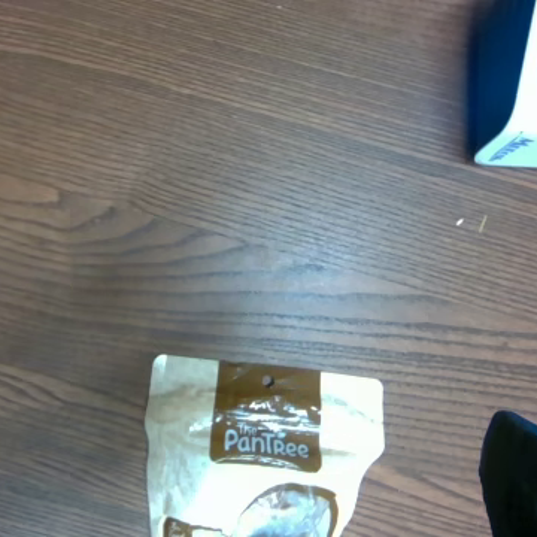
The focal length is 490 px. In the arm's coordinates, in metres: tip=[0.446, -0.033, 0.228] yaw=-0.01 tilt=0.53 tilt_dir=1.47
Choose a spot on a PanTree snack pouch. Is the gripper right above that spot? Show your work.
PanTree snack pouch: at (267, 437)
Where the gripper would land: (194, 344)
Offset right in the image ~ 0.048 m
Offset up in the image ~ -0.057 m
Image right, in the arm's axes = (cos(yaw), sin(yaw)) = (cos(-0.01), sin(-0.01)) = (1.000, -0.010)
Image up, in the arm's axes = (-sin(yaw), cos(yaw)) = (0.010, 1.000)
Move = offset right * image right + offset up * image up = 0.048 * (1.000, -0.010) + (-0.057) * (0.010, 1.000) = (0.047, -0.057) m
Target = tip + move = (0.446, -0.033) + (0.047, -0.057) = (0.493, -0.090) m
Distance to move = sqrt(0.047**2 + (-0.057)**2) = 0.074 m
Lined up (within 0.02 m)? 0.074 >= 0.02, so no
